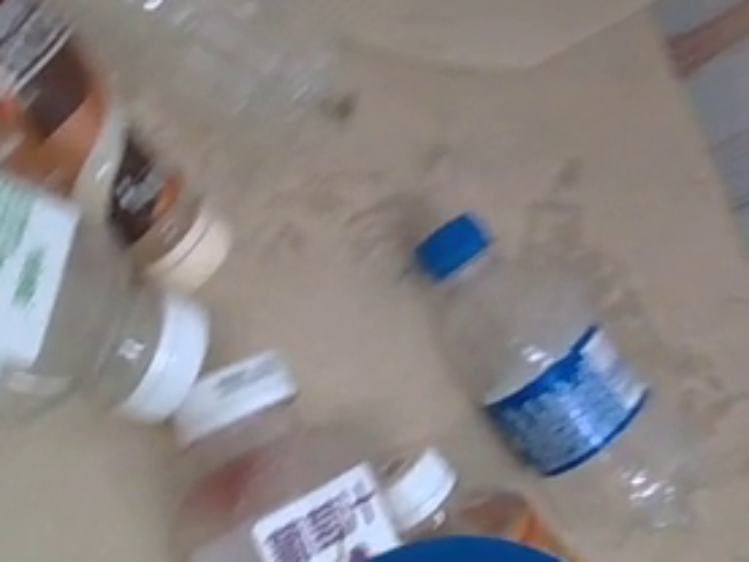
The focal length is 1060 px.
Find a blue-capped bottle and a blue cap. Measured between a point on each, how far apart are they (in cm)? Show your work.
Blue-capped bottle: at (527, 346), depth ≈ 44.4 cm
Blue cap: at (462, 240), depth ≈ 45.3 cm
Difference in the image plane ≈ 5.2 cm
Depth difference = 45.3 − 44.4 = 0.9 cm
Straight-line distance = √(difference in the image plane² + depth difference²) = √(5.2² + 0.9²) = 5.3 cm
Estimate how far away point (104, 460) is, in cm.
34.3
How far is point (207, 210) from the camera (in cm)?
36.9
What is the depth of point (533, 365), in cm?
44.3
